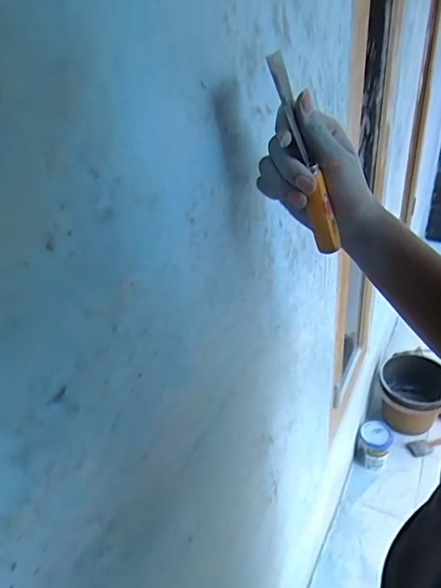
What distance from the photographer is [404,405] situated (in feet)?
6.11

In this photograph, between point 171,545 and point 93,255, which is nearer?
point 93,255

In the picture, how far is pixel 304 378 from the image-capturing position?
79.9 centimetres

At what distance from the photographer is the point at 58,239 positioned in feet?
0.81

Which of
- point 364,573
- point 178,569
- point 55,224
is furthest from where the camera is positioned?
point 364,573

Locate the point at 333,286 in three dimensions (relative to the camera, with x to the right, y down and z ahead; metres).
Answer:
(0.216, -0.015, 0.866)

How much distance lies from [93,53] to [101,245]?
0.343 feet

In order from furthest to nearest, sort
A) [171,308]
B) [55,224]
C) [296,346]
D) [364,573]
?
[364,573]
[296,346]
[171,308]
[55,224]

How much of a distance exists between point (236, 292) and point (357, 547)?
141.1 cm

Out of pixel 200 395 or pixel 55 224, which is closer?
pixel 55 224

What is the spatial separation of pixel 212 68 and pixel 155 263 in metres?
0.16

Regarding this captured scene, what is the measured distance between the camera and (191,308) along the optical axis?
0.40 meters

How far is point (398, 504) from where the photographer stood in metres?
1.63

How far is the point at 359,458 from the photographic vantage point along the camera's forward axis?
5.792 feet

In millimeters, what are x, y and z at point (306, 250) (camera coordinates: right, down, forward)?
(125, -63, 659)

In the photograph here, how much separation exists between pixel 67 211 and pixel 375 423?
1.69 metres

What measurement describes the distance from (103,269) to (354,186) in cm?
23.2

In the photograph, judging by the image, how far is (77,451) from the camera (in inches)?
11.55

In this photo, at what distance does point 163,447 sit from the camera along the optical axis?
0.40 meters

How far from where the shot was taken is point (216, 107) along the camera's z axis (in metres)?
0.37

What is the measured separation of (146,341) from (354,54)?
585 millimetres

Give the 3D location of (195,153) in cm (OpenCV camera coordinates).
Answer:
(-1.9, -10.9, 35.2)

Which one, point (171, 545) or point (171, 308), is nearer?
point (171, 308)
